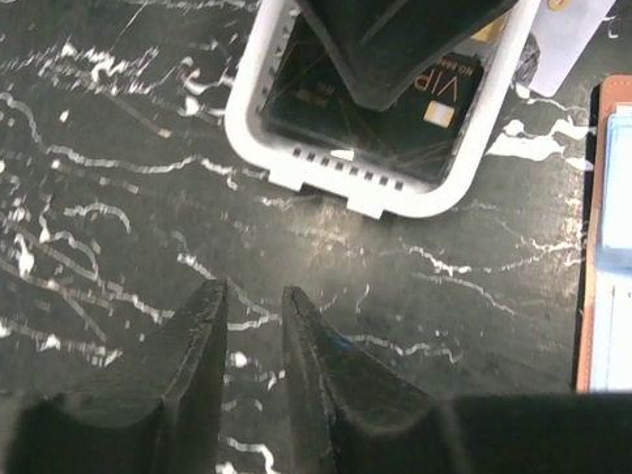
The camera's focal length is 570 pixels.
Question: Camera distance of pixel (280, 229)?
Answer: Maybe 27.9 cm.

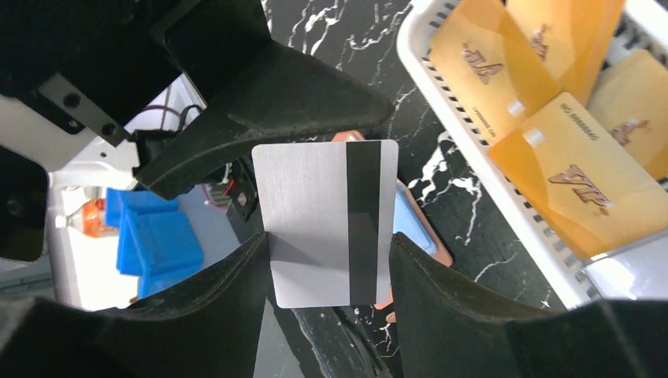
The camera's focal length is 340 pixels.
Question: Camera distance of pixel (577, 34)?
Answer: Maybe 17.1 cm.

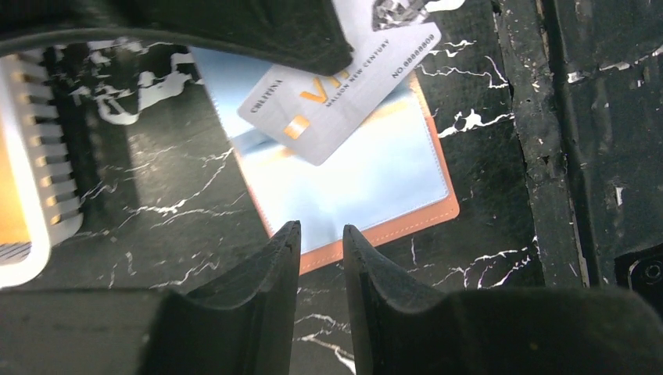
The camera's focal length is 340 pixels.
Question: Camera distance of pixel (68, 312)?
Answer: Maybe 3.2 cm.

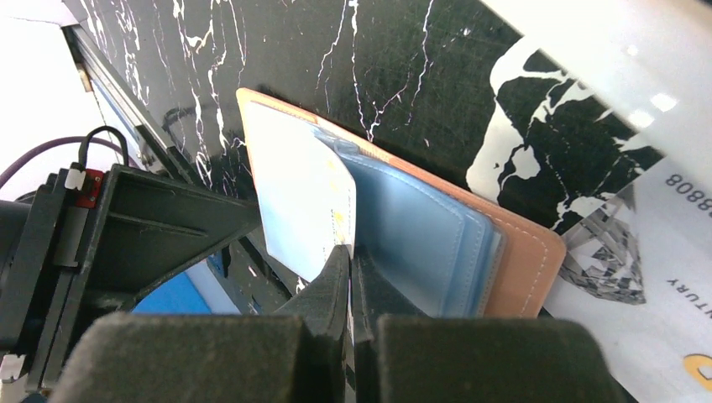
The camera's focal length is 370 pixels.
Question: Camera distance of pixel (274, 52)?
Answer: Maybe 15.5 cm.

